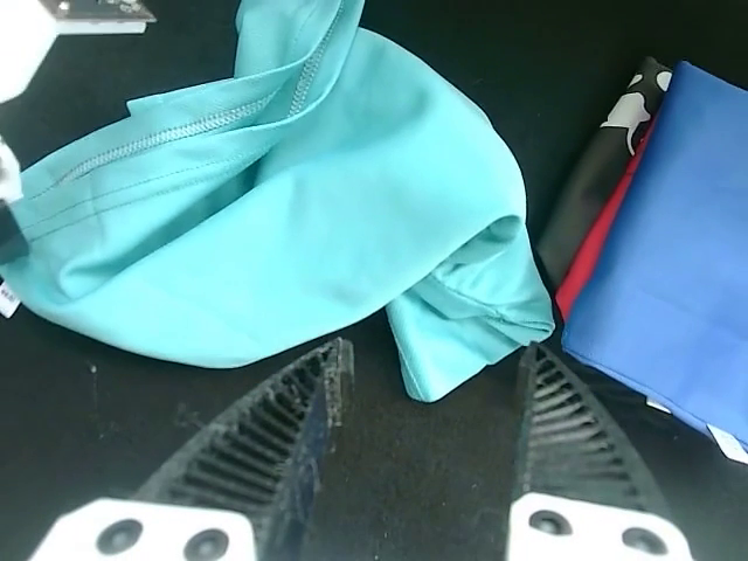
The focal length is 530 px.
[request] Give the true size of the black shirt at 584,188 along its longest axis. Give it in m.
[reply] 0.129 meters
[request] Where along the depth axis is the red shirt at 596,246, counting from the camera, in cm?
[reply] 26.6 centimeters
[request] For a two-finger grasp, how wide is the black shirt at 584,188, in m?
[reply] 0.023 meters
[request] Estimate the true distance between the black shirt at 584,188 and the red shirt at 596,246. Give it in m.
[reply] 0.036 meters
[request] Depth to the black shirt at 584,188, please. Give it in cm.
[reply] 28.3 centimeters
